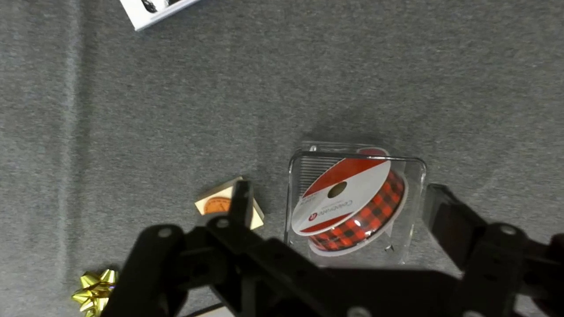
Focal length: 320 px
1. Camera-to-spool near <349, 206> range?
The range from the camera to the spool near <349, 206> is 23.2 cm.
2. What's the grasp width for the spool near <349, 206>?
The spool near <349, 206> has a width of 8.4 cm.
